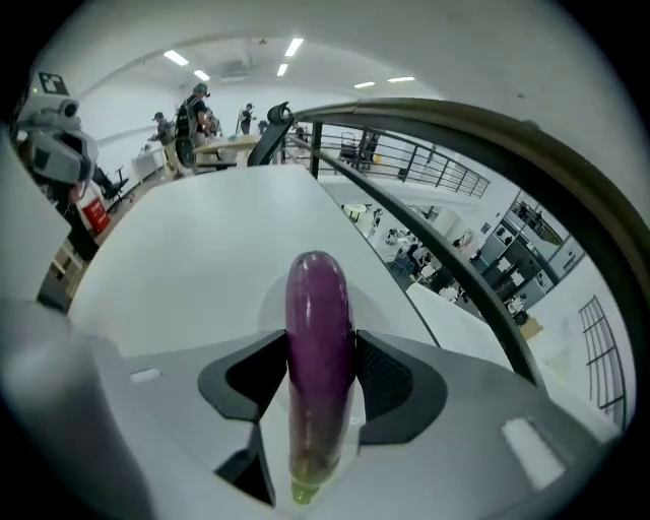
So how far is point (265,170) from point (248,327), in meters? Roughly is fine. 0.56m
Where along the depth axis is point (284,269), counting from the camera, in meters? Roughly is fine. 0.20m
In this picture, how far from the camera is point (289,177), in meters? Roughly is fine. 0.46m
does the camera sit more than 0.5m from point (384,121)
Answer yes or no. no
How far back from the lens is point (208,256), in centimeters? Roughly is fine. 20cm
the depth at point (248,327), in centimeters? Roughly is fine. 14cm
